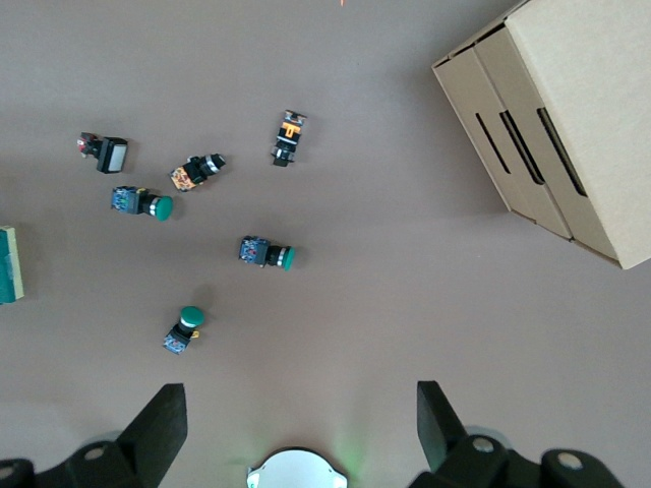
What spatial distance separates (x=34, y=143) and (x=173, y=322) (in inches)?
13.43

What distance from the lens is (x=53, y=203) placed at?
604mm

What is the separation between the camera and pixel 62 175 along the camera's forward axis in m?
0.590

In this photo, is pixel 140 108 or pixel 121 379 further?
pixel 121 379

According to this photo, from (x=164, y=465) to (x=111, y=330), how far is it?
62.9 cm

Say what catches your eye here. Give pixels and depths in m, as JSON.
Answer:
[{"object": "cardboard box", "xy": [559, 122], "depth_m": 0.314}]

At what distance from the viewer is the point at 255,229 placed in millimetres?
608

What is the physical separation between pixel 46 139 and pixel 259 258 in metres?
0.360

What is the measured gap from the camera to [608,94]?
307 mm

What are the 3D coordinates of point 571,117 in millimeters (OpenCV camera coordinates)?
(195, -103, 312)

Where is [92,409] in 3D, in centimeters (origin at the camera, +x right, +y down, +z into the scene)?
(-43.3, 30.1, 71.6)

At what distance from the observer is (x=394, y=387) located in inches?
26.99

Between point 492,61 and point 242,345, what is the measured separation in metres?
0.547

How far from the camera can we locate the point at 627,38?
0.971 feet

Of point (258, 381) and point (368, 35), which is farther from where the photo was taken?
point (258, 381)

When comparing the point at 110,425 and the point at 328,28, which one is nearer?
the point at 328,28

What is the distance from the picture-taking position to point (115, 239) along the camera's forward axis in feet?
2.029

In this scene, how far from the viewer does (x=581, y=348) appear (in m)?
0.654
